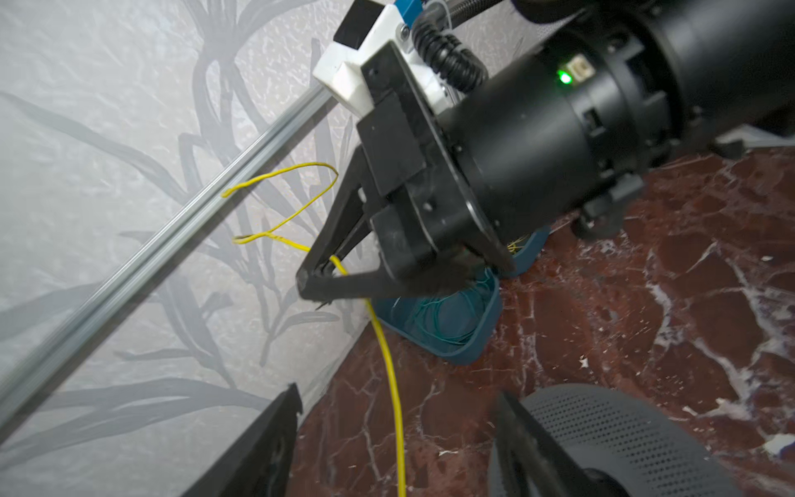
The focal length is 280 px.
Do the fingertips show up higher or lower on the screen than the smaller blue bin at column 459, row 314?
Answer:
Lower.
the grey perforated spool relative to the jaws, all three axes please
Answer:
Right by 21.4 cm, down by 18.6 cm, forward by 10.3 cm.
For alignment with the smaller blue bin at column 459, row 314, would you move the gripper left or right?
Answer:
Right.
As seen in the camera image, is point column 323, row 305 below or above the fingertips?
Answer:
Above.
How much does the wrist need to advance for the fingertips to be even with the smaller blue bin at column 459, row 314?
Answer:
34.8 cm.
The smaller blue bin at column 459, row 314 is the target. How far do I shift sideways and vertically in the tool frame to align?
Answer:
Right by 12.3 cm, down by 24.9 cm.
